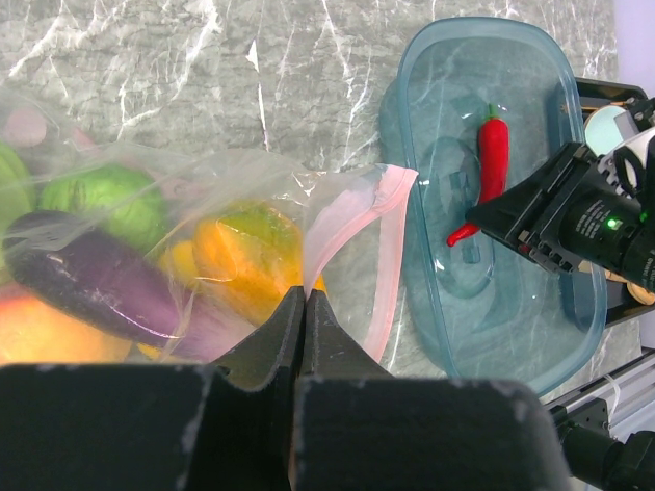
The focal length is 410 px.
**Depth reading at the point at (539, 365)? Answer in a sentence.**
I'd estimate 524 mm.

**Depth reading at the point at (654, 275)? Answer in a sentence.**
I'd estimate 275 mm.

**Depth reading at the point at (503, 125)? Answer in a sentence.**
I'd estimate 453 mm.

